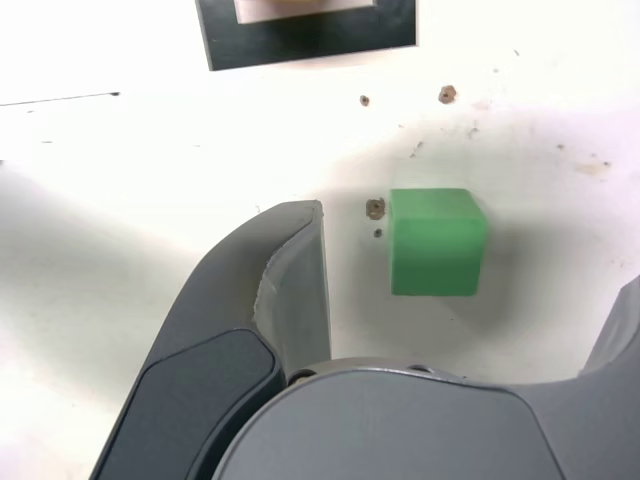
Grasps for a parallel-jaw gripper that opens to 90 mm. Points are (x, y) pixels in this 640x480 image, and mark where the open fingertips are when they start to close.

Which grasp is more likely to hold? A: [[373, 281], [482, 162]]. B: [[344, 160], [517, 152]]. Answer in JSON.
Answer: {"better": "A", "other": "misses"}

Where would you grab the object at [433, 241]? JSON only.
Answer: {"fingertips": [[365, 232], [488, 231]]}

